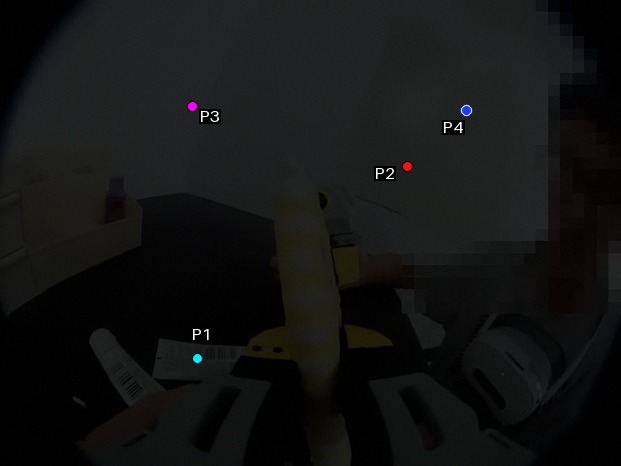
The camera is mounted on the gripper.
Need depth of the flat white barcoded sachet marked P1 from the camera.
12.8 cm
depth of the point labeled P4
44.4 cm
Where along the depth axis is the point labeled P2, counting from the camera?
53.2 cm
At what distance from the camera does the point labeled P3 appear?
47.2 cm
